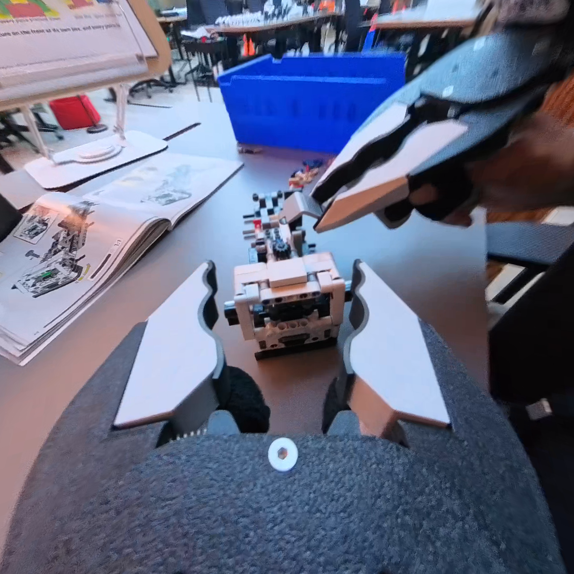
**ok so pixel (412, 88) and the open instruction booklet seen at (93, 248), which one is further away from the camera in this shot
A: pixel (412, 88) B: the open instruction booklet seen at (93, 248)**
B

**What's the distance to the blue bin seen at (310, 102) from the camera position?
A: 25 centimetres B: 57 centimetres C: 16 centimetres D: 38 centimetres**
D

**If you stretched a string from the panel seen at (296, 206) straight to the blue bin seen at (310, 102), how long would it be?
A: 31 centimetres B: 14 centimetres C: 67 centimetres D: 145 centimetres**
A

